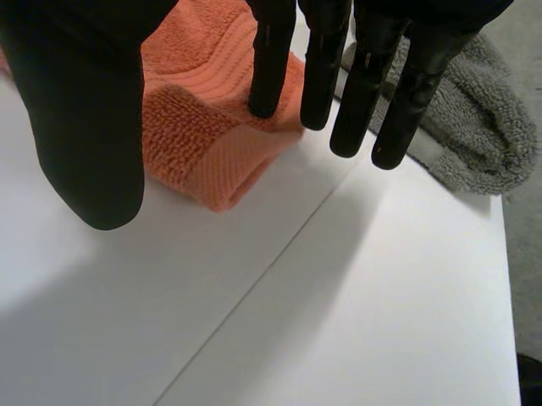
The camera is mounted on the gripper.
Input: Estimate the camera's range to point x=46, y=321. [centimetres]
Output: Around 10.4 cm.
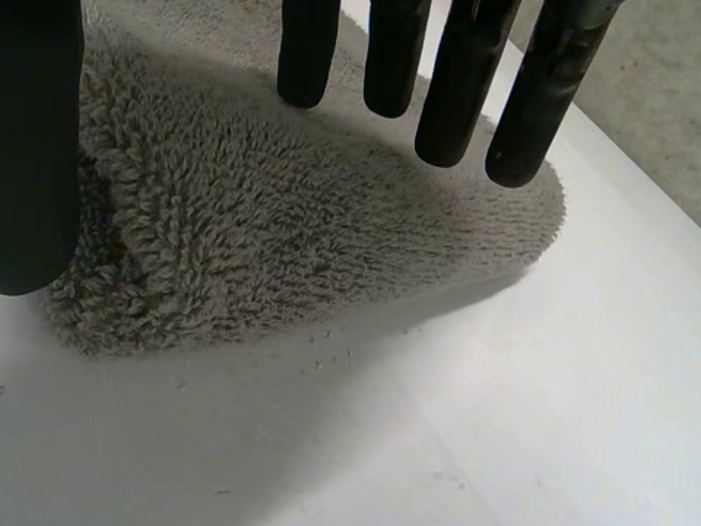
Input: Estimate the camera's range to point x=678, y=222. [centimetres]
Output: Around 54.7 cm.
